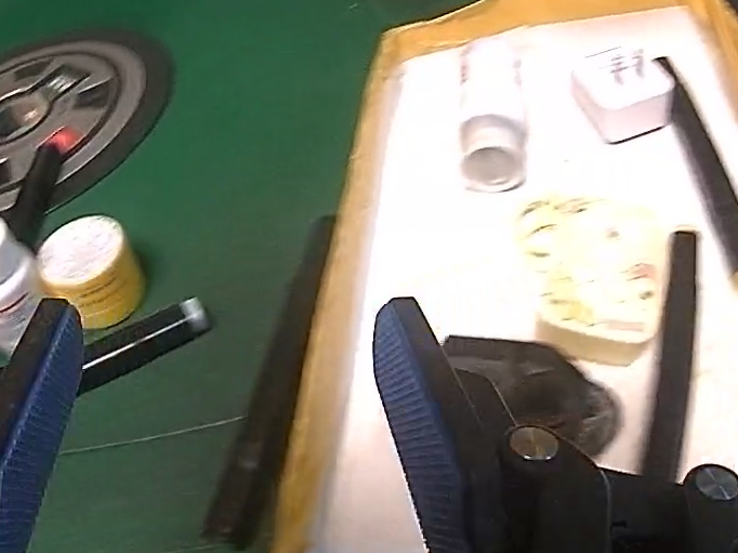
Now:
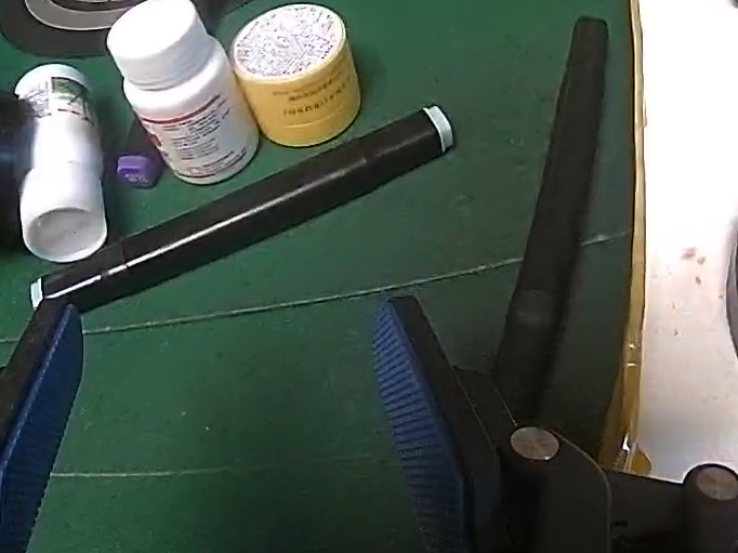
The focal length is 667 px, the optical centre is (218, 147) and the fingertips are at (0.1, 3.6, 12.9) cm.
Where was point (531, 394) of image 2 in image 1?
[239, 524]
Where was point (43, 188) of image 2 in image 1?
out of view
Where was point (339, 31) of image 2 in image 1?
[120, 240]
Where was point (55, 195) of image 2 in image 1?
out of view
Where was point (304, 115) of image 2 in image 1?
[93, 307]
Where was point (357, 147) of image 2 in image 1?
[132, 332]
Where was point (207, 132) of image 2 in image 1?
[19, 321]
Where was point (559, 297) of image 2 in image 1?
[273, 447]
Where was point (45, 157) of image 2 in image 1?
out of view
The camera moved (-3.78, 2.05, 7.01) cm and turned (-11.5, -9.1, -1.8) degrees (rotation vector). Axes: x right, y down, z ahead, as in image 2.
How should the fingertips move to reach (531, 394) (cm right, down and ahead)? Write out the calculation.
Same point in image 1: (239, 524)
Lens distortion: too large to triangulate
Depth by eye ~ 14.0 cm
Right of the camera ~ 7.5 cm
Down from the camera ~ 5.9 cm
From the fingertips = (right, down, depth) - fingertips = (7.5, 5.9, 14.0) - (0.1, 3.6, 12.9) = (7.4, 2.3, 1.1) cm
Between the fingers? no
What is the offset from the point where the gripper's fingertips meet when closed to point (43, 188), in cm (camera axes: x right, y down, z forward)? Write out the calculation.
Same point in image 1: out of view, so can't triangulate
Depth by eye ~ 21.7 cm
Right of the camera = (x - centre x) * depth / focal length = (43 - 218) * 21.7 / 667 = -5.7 cm
Down from the camera = (y - centre y) * depth / focal length = (188 - 147) * 21.7 / 667 = 1.3 cm
From the fingertips = (right, down, depth) - fingertips = (-5.7, 1.3, 21.7) - (0.1, 3.6, 12.9) = (-5.8, -2.3, 8.8) cm
Between the fingers? no
